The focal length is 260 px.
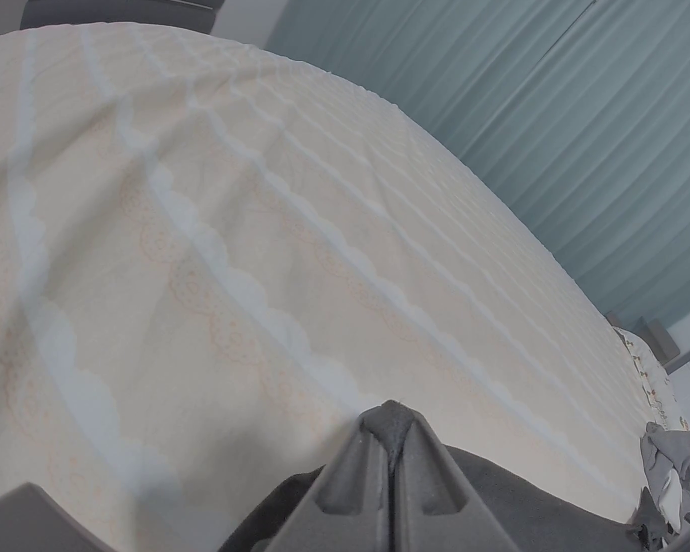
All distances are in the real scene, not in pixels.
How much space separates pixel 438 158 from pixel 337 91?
321 mm

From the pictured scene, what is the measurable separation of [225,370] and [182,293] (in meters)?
0.04

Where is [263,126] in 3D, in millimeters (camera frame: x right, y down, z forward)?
(-83, -144, 233)

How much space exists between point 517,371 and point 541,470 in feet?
0.28

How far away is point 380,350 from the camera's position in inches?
5.39

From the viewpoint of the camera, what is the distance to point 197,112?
0.19 m

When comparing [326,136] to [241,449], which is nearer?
[241,449]

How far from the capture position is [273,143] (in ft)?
0.72

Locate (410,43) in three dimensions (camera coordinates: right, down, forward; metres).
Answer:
(0.304, -1.276, 1.110)

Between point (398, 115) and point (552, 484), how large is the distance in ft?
3.36

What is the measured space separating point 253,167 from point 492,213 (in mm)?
601

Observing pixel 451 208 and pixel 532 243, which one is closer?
pixel 451 208

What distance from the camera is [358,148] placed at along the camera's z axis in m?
0.33

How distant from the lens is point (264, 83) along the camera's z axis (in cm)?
32.7

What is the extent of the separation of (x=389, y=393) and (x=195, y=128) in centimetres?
22.5

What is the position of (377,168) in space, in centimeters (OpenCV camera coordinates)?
(3.8, -13.5, 31.3)

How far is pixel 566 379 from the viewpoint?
23.0cm

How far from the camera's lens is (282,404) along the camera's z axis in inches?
3.79

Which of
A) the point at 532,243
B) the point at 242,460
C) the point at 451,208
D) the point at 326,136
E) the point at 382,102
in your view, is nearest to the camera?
the point at 242,460

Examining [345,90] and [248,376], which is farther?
[345,90]

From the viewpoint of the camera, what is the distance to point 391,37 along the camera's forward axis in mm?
1142

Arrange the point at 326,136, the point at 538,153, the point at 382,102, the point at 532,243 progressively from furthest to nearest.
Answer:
the point at 538,153
the point at 382,102
the point at 532,243
the point at 326,136

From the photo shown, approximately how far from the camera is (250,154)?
0.19 meters
